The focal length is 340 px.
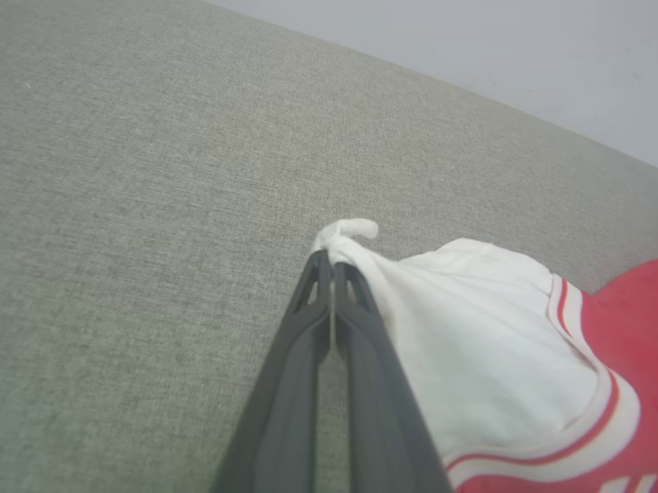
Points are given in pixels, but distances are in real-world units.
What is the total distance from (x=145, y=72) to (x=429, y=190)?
0.661 ft

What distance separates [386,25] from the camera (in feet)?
1.697

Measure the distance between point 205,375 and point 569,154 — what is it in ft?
1.262

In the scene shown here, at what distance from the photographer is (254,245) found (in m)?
0.160

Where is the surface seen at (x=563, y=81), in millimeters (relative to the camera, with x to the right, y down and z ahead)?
(423, -298, 564)

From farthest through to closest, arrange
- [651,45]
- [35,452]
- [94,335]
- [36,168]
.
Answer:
1. [651,45]
2. [36,168]
3. [94,335]
4. [35,452]

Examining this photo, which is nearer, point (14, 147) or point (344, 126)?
point (14, 147)

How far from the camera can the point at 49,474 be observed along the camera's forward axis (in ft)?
0.332

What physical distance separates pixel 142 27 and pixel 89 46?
0.056 meters

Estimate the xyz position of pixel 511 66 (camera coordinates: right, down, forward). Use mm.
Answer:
(317, -314, 552)

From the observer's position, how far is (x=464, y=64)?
1.818 ft

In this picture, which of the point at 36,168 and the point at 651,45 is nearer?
the point at 36,168

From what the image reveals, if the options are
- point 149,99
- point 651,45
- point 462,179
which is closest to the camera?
point 149,99

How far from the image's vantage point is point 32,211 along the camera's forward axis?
0.462 feet

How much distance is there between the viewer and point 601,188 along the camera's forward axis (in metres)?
0.297

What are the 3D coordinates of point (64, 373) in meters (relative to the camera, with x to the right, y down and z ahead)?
(-0.089, 0.042, 0.115)

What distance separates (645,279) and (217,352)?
0.284 meters

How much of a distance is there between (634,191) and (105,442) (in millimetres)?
451

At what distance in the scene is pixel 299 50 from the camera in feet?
1.022

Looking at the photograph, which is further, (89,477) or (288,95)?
(288,95)

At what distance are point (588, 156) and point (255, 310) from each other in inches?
15.38

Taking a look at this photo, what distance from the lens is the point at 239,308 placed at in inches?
5.57

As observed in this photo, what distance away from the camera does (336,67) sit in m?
0.307
